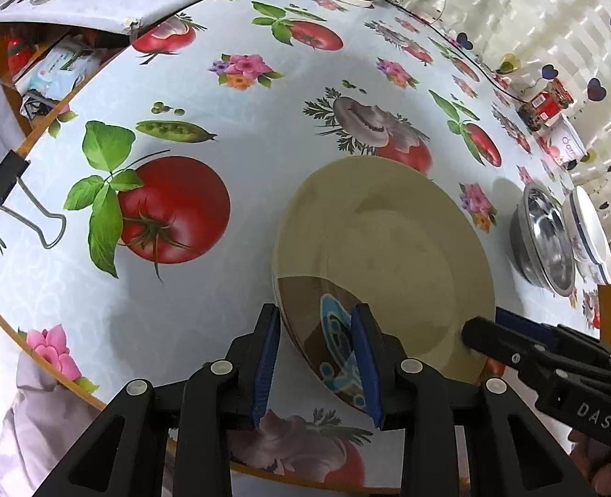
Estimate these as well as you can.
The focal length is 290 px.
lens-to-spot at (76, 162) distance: 13.1 cm
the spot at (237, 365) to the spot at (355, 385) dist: 5.8 cm
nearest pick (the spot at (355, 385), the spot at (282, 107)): The spot at (355, 385)
